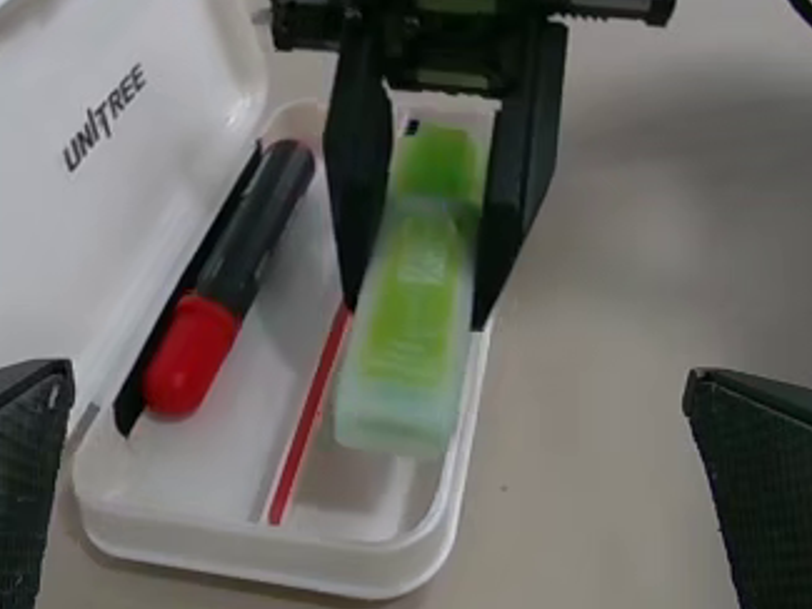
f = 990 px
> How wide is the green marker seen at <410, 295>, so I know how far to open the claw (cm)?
2.5 cm
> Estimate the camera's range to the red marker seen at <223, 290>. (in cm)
27.3 cm
